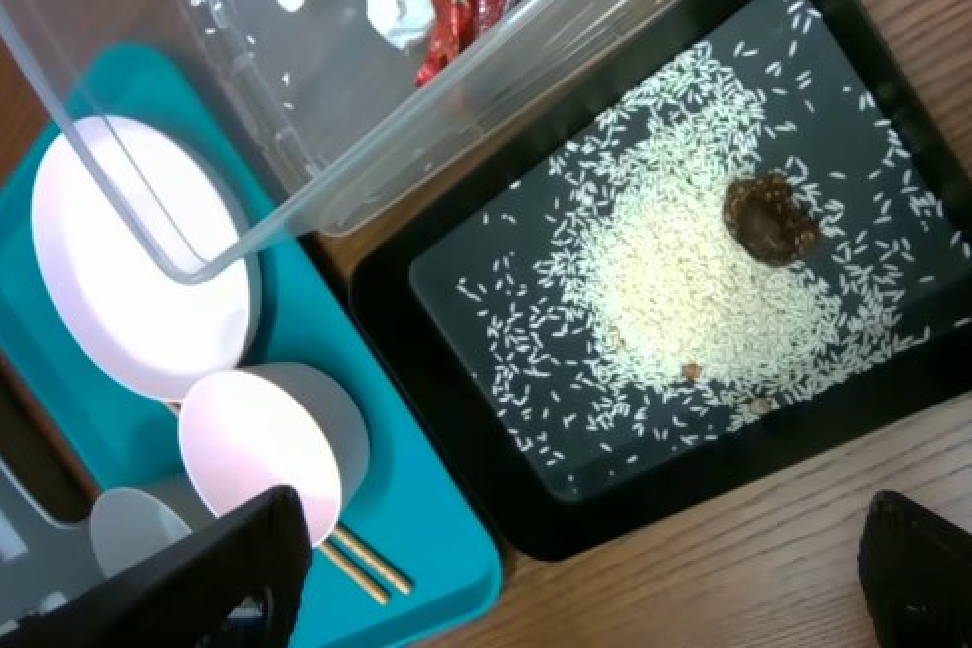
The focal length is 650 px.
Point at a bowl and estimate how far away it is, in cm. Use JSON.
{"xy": [271, 416], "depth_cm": 41.5}
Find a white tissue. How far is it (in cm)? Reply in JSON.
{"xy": [398, 8], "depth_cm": 29.1}
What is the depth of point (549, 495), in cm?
37.0
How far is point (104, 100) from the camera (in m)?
0.399
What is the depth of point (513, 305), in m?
0.348
